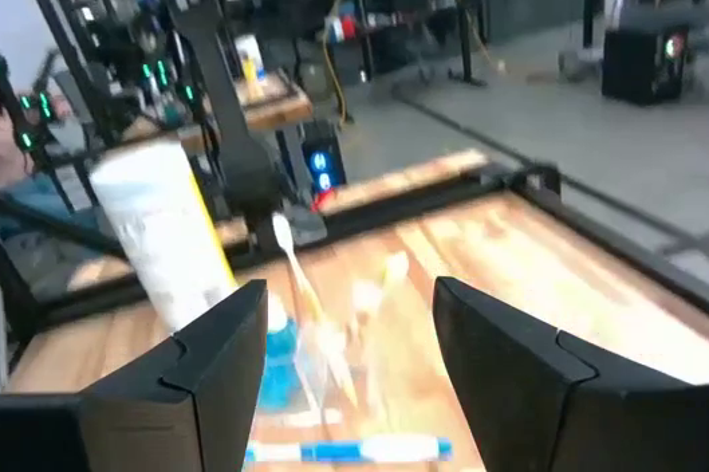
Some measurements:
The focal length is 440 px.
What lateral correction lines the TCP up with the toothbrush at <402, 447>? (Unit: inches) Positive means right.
2.2

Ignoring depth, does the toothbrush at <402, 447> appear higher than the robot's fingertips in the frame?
no

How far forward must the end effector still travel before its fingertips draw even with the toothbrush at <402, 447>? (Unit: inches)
6.2

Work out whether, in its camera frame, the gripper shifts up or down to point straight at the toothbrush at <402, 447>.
down

